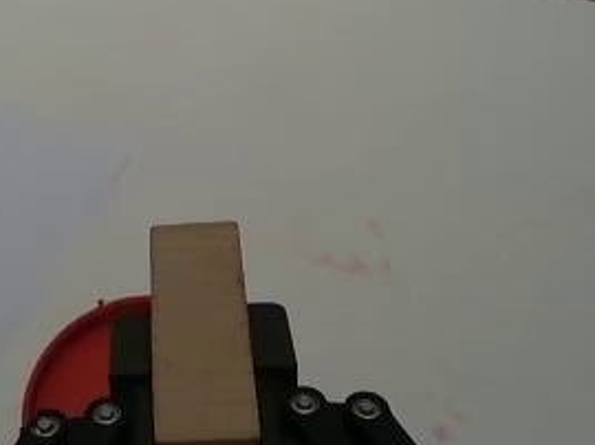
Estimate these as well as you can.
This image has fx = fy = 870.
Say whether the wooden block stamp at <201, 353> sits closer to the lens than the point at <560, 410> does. yes
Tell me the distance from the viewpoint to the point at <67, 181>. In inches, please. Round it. 10 in
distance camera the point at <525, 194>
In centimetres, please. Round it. 30 cm
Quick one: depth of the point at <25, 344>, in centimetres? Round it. 23 cm
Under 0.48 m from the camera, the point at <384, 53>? yes
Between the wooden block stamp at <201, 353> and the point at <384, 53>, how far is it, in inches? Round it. 8 in
